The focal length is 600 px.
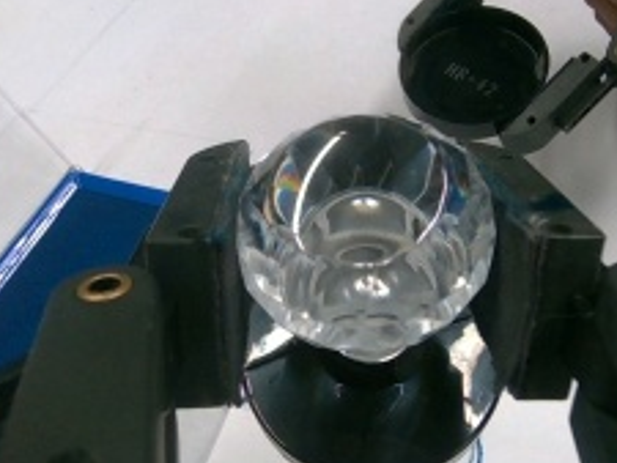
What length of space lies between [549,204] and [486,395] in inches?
1.41

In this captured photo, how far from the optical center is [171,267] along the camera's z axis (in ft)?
0.259

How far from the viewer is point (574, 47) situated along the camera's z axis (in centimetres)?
34.5

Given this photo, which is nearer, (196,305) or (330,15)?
(196,305)

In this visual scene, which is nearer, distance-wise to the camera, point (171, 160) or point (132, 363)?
point (132, 363)

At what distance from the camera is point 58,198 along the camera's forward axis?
276mm

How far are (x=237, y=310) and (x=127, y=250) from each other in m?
0.181

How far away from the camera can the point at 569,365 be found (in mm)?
84

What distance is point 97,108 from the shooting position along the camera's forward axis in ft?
1.122

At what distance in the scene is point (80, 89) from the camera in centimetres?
35.4

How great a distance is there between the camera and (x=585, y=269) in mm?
78

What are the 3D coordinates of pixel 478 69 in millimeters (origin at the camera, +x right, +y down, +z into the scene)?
(62, -59, 213)

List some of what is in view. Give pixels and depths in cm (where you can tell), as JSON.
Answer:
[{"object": "black cap", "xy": [473, 69], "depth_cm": 21.4}, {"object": "stamp", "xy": [366, 236]}]

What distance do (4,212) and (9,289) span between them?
65 mm

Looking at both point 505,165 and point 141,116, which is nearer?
point 505,165

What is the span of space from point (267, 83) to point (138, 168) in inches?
3.55

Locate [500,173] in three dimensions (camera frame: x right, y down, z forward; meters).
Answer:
(0.032, -0.010, 0.098)

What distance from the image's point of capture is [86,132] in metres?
0.329
